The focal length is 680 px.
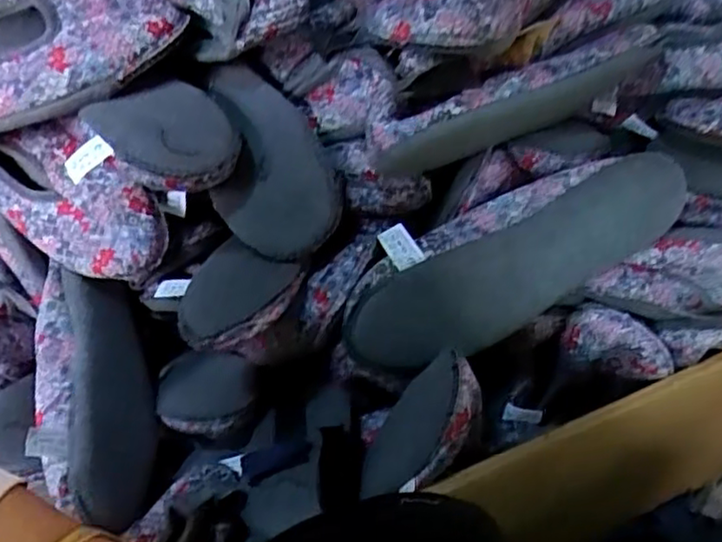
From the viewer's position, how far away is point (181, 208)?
51.4 centimetres

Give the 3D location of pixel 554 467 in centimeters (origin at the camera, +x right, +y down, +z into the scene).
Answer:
(14.8, 15.0, 52.2)

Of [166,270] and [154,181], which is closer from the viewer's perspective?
[154,181]

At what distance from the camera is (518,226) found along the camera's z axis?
0.48 m

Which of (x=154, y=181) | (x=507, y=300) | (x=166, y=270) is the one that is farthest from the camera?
(x=166, y=270)

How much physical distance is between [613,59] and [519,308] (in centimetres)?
20.1

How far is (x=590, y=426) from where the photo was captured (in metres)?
0.51

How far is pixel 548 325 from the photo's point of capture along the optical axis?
1.788 ft

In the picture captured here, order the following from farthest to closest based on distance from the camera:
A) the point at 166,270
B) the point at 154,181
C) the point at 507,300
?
the point at 166,270
the point at 507,300
the point at 154,181

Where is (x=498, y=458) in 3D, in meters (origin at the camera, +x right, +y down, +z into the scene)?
(0.098, 0.133, 0.487)

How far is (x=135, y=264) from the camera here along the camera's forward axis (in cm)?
51.4

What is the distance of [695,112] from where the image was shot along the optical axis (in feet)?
1.69

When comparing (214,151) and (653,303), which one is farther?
(653,303)

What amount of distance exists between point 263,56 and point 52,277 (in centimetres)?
23.9

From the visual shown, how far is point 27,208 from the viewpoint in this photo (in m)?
0.51

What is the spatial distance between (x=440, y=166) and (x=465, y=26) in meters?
0.12

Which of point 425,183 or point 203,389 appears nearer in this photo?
point 425,183

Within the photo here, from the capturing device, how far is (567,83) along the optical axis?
50.0cm

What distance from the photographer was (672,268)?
1.658 feet

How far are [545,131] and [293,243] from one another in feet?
0.74

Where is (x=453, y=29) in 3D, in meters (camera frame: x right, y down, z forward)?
(0.055, -0.144, 0.410)

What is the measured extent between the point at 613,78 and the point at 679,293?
0.18m

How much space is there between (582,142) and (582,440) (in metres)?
0.23
